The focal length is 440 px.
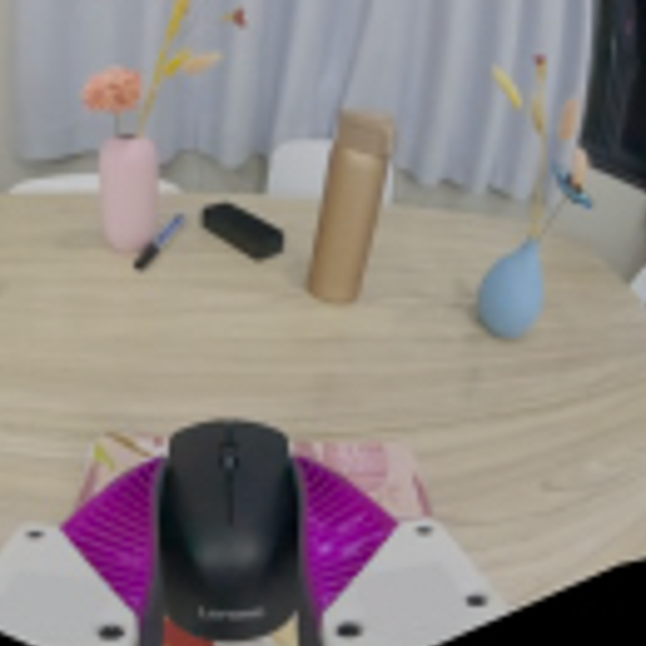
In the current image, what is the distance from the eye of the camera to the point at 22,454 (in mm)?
256

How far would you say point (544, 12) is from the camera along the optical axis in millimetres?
917

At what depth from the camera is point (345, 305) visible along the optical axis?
507 millimetres

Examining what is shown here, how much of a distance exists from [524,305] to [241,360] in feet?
1.070

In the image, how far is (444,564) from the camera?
8.8cm

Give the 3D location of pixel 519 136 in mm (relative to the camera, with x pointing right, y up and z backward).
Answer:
(657, 566, -1192)

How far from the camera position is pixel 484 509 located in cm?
31.6

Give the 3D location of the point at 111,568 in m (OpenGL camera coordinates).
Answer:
(-0.044, -0.057, -0.079)

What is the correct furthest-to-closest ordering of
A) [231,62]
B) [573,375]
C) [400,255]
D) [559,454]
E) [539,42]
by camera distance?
1. [539,42]
2. [231,62]
3. [400,255]
4. [573,375]
5. [559,454]

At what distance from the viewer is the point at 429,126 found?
3.595 feet

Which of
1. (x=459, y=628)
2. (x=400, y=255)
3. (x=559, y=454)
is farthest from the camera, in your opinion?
(x=400, y=255)

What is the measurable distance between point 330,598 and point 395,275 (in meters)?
0.533

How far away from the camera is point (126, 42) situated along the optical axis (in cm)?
77.2

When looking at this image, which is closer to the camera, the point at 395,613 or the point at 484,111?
the point at 395,613

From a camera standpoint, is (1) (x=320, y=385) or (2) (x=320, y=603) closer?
(2) (x=320, y=603)

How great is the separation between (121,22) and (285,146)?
0.513 metres

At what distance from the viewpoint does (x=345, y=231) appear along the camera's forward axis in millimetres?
452

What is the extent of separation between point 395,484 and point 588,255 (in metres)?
0.866

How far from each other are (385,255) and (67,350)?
1.476 ft

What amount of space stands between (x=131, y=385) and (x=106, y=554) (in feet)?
0.921

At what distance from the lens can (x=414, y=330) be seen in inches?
19.49

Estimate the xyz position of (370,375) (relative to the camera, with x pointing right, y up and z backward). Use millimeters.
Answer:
(47, -50, -419)
